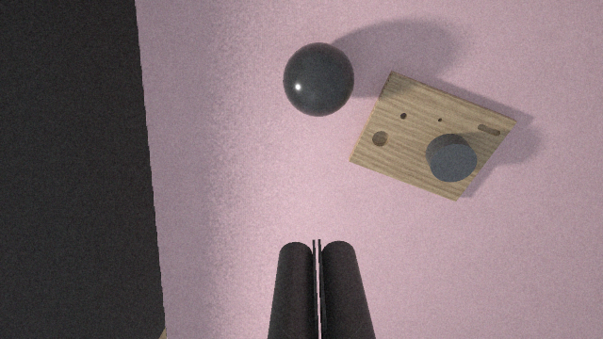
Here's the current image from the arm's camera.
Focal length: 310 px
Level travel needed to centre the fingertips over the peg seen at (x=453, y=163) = 14.2 centimeters
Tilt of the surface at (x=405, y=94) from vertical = 90 degrees
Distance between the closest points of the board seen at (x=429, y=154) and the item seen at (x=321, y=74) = 3.5 centimeters
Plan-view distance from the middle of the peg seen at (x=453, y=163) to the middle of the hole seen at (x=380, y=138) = 7.1 centimeters
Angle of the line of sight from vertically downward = 31 degrees
